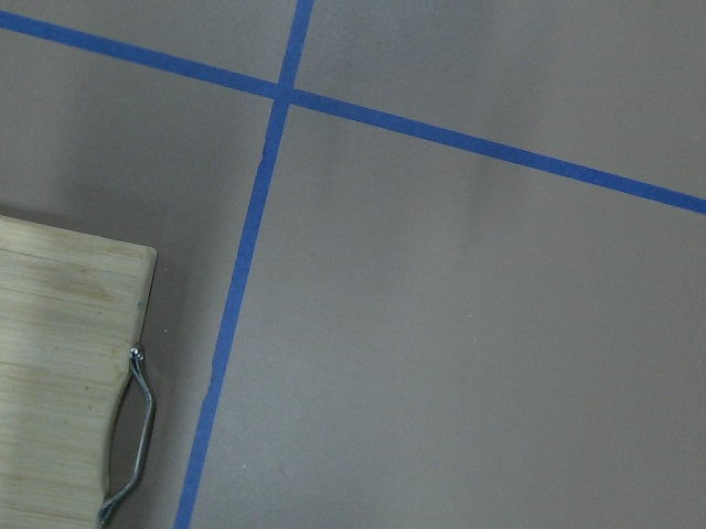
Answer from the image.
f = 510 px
Q: please estimate depth for the spot at (x=321, y=407)
Give it in inches. Tell me briefly.
A: About 13.5in.
Q: please estimate depth for the spot at (x=365, y=77)
Give it in inches. Tell me briefly.
A: About 13.1in.
Q: please estimate depth for the spot at (x=646, y=225)
Give it in inches. Tell me briefly.
A: About 14.0in.
Q: please estimate depth for the spot at (x=355, y=341)
Give it in inches. Tell me briefly.
A: About 13.4in.
Q: please estimate depth for the spot at (x=656, y=143)
Give it in inches. Tell me briefly.
A: About 13.9in.
